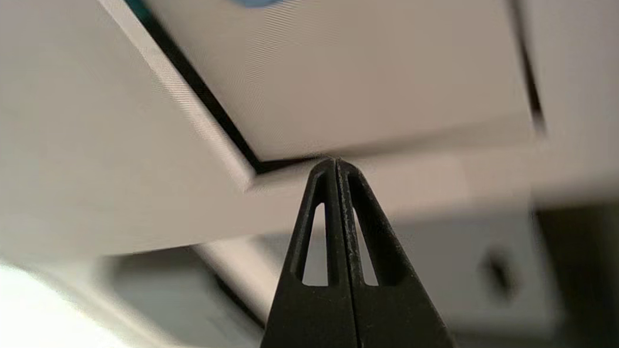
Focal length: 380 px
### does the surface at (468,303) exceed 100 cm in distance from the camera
No.

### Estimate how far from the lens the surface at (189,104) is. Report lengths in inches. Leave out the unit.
10.6

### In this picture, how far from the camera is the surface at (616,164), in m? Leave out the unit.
0.209

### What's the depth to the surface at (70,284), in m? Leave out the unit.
0.652

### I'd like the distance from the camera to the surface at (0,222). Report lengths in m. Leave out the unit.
0.492

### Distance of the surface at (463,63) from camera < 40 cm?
Yes.

